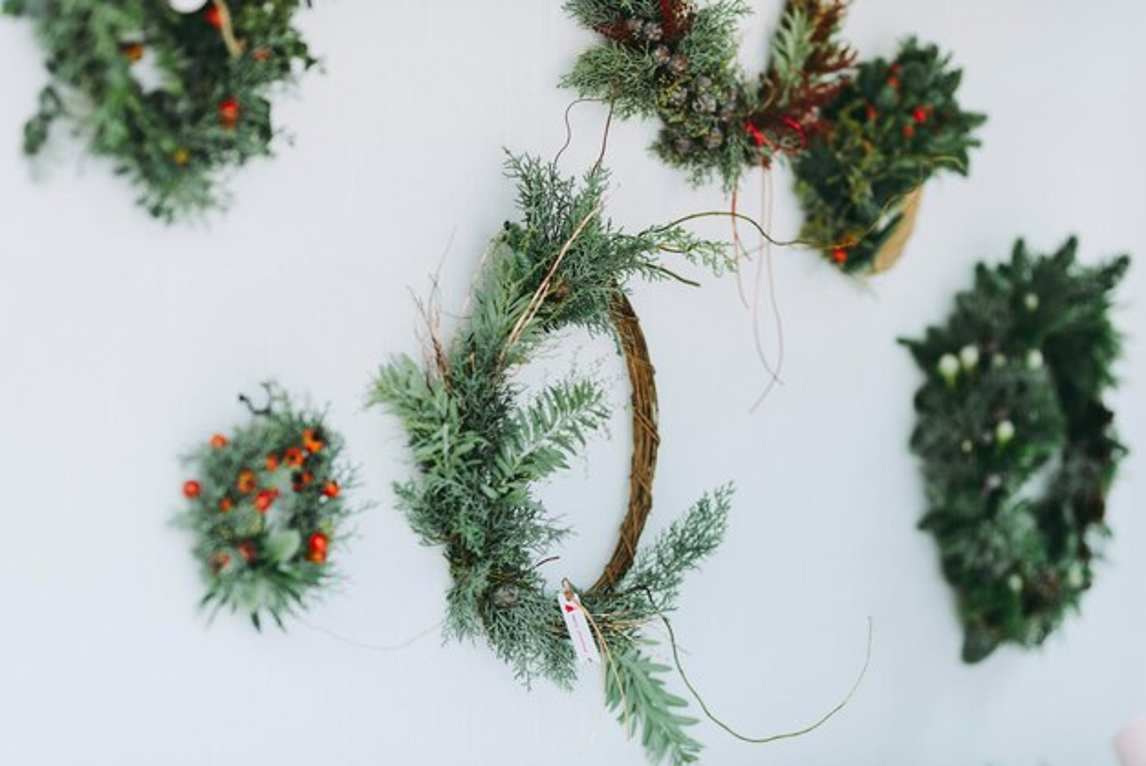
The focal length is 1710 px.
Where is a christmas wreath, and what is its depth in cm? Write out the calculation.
Pixel: (1018, 440)
Edge pixels: (1004, 642), (1022, 242)
Apparent span = sqrt((1022 - 1004)^2 + (642 - 242)^2) = 400 px
True span ≈ 33.5 cm
Depth = focal length * true span / apparent span = 1710 * 33.5 / 400 = 143.2 cm
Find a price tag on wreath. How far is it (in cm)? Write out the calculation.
Pixel: (577, 625)
Edge pixels: (564, 585), (594, 664)
Apparent span = sqrt((594 - 564)^2 + (664 - 585)^2) = 85 px
True span ≈ 5.8 cm
Depth = focal length * true span / apparent span = 1710 * 5.8 / 85 = 116.7 cm
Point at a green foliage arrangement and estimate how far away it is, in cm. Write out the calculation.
Pixel: (539, 444)
Edge pixels: (511, 158), (654, 757)
Apparent span = sqrt((654 - 511)^2 + (757 - 158)^2) = 616 px
True span ≈ 41.9 cm
Depth = focal length * true span / apparent span = 1710 * 41.9 / 616 = 116.3 cm
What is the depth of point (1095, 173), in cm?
151.7
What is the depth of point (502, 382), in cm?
115.9
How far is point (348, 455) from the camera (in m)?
1.140
